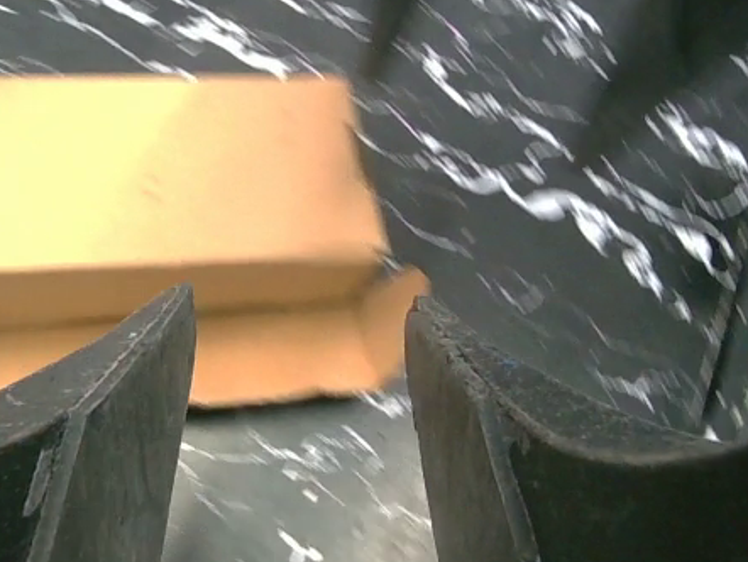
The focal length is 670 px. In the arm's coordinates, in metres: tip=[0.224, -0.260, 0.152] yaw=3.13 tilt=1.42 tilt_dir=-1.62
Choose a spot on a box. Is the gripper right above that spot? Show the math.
Box: pixel (66, 197)
Going straight down, the gripper lands at: (234, 451)
Offset right in the picture: about -0.073 m
Offset up in the picture: about 0.077 m
Picture right, in the arm's axes = (cos(yaw), sin(yaw)) = (cos(3.13), sin(3.13)) = (-1.000, 0.012)
Picture up, in the arm's axes = (-sin(yaw), cos(yaw)) = (-0.012, -1.000)
Move = offset right * picture right + offset up * picture up = -0.073 * (-1.000, 0.012) + 0.077 * (-0.012, -1.000) = (0.072, -0.078) m
Goal = tip + move = (0.224, -0.260) + (0.072, -0.078) = (0.296, -0.338) m
Length of the move = sqrt(0.072^2 + (-0.078)^2) = 0.106 m
Lined up (within 0.02 m)? 0.106 >= 0.02, so no
